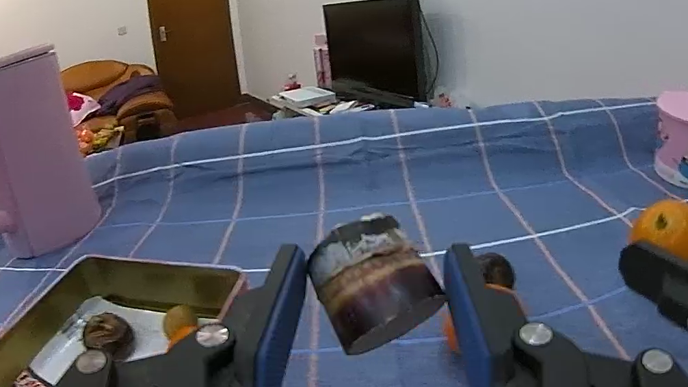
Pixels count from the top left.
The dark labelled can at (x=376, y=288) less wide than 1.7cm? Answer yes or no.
no
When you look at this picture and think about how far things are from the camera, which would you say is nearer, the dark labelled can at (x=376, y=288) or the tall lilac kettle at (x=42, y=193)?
dark labelled can
